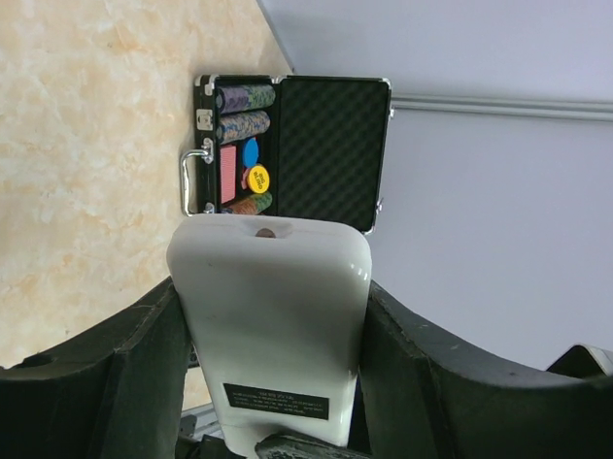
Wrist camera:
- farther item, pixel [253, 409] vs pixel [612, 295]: pixel [612, 295]
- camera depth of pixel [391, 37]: 0.805 metres
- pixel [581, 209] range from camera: 0.866 metres
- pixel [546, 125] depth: 0.920 metres
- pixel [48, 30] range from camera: 0.359 metres
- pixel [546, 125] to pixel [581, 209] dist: 0.190 metres
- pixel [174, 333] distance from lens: 0.112 metres
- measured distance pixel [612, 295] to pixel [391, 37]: 0.634 metres
